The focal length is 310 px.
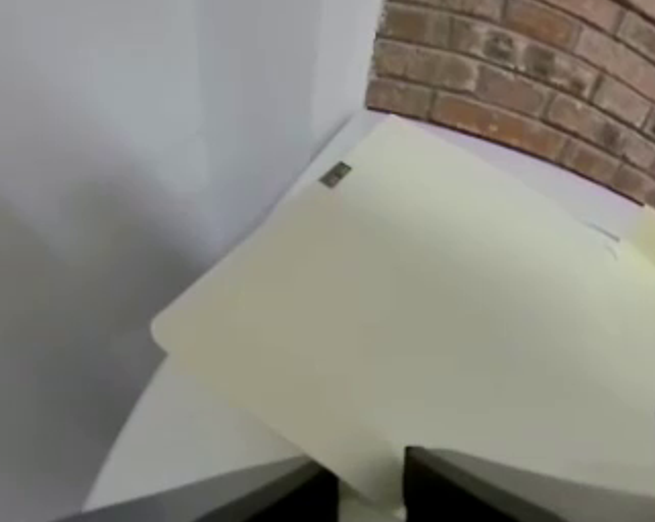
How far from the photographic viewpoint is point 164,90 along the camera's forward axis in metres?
0.256

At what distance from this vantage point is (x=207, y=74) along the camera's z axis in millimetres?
286

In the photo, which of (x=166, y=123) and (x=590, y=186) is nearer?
(x=166, y=123)

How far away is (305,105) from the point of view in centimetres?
35.4

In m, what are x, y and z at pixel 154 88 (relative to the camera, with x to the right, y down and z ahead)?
(-0.156, -0.156, 0.247)

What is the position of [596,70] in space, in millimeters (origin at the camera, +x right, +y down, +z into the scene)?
(408, -322, 344)

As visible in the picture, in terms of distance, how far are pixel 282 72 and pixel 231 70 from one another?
56 millimetres

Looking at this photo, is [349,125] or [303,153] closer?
[303,153]

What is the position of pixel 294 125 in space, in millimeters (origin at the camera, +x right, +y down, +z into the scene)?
(-41, -166, 367)

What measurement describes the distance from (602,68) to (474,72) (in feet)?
0.701

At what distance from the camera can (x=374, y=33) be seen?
42.9 cm

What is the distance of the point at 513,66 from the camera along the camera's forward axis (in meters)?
0.394

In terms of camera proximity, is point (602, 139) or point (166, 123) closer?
point (166, 123)

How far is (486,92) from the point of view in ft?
1.417

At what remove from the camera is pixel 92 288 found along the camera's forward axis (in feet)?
0.837

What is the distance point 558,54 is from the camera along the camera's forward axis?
0.356m

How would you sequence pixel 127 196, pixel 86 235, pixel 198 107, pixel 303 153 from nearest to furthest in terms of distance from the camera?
pixel 86 235 → pixel 127 196 → pixel 198 107 → pixel 303 153

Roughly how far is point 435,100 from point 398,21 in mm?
138

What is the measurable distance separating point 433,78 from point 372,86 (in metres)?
0.100

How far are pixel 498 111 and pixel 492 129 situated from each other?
0.107 feet

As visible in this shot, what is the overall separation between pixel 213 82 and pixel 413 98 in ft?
1.060

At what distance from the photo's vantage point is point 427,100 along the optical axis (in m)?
0.469

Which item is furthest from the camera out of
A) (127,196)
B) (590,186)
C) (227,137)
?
(590,186)
